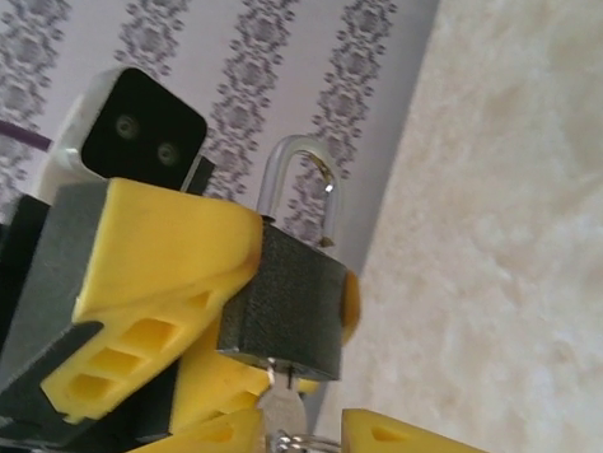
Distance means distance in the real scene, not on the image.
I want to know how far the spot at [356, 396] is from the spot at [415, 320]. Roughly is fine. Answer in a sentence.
The 3D distance between the spot at [356, 396] and the spot at [415, 320] comes to 137 mm.
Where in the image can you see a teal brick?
I can't find the teal brick in this picture.
